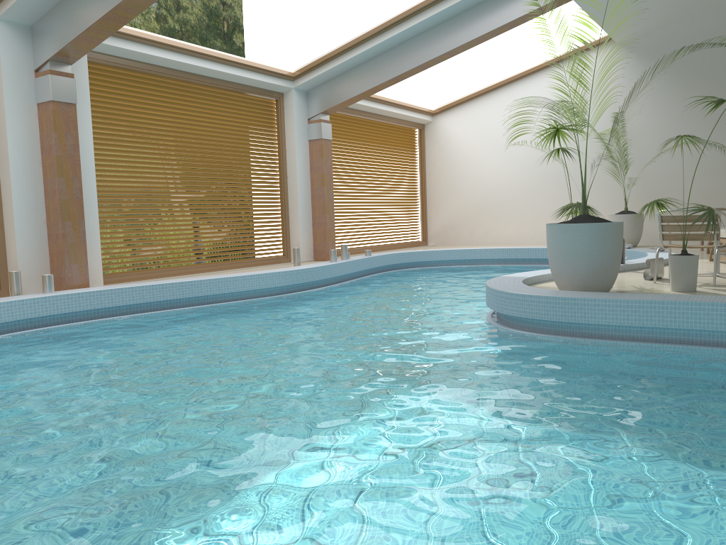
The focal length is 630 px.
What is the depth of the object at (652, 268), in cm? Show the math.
Endpoints: (653, 258), (653, 280)
Physical span: about 23.0 cm
Span in the image = 280 - 258 = 22 px
Distance from the camera = focal length * physical span / span in the image = 630 * 23.0 / 22 = 658.6 cm
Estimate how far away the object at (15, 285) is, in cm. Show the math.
Endpoints: (14, 271), (15, 295)
Physical span: about 26.8 cm
Span in the image = sqrt((15 - 14)^2 + (295 - 271)^2) = 24 px
Distance from the camera = focal length * physical span / span in the image = 630 * 26.8 / 24 = 703.5 cm
